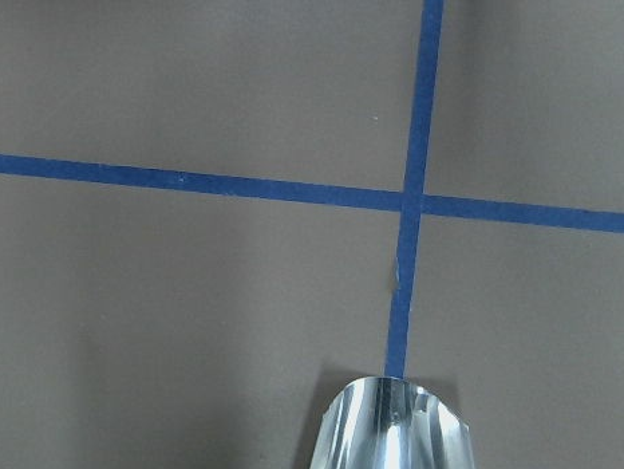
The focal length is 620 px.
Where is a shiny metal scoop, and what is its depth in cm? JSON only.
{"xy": [393, 464], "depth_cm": 29.7}
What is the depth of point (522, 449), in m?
0.314
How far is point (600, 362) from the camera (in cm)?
31.2
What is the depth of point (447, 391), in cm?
31.7
